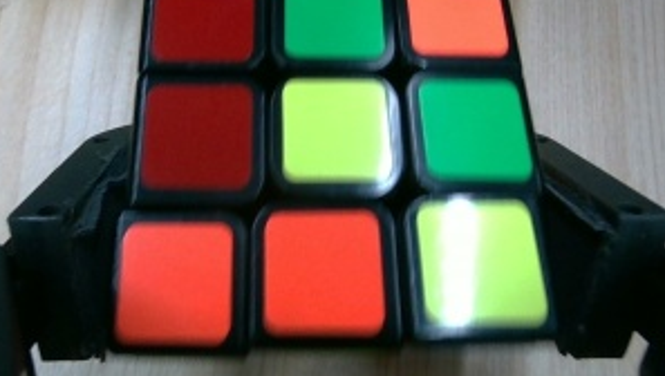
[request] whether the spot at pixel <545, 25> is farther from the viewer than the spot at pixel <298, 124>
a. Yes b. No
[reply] a.
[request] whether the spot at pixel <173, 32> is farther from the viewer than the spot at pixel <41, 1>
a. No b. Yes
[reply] a.
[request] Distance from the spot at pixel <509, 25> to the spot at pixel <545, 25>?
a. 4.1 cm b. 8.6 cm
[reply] b.
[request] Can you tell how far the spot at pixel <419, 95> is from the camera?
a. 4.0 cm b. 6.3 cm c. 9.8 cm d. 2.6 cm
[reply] b.
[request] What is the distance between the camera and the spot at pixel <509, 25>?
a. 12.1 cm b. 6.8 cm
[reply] b.
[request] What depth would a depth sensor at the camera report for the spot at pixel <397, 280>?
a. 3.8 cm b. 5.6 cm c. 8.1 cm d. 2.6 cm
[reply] b.
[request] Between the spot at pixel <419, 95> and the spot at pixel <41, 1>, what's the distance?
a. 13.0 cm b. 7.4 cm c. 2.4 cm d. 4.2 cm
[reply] a.
